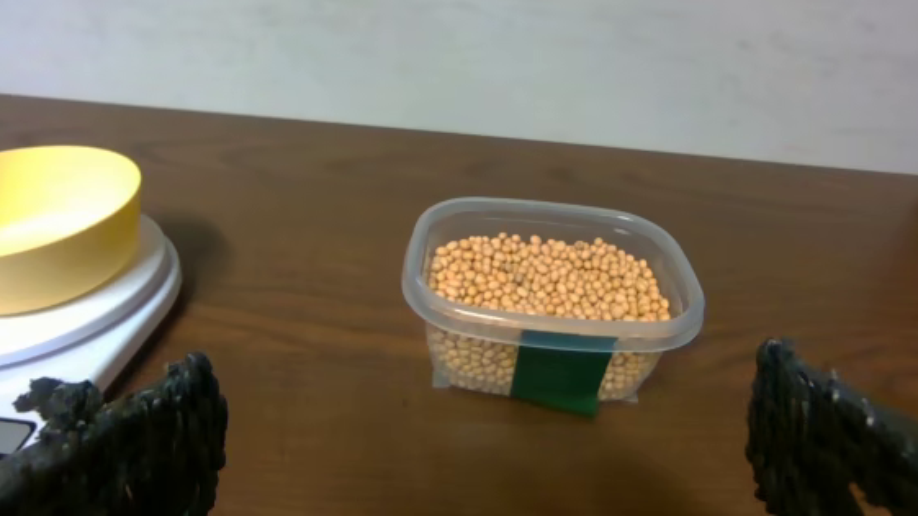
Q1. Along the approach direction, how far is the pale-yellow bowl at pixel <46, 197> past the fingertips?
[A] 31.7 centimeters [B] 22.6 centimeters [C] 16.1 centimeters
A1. B

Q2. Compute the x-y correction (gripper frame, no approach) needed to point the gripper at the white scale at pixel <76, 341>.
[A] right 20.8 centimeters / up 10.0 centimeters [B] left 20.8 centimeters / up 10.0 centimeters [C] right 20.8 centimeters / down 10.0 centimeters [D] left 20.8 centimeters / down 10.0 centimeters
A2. D

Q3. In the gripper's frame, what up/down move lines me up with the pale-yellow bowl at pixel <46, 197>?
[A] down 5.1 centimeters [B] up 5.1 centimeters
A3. A

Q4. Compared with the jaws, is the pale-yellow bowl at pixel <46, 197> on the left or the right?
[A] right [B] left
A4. B

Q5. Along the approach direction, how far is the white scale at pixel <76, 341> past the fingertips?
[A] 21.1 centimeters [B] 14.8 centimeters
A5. B

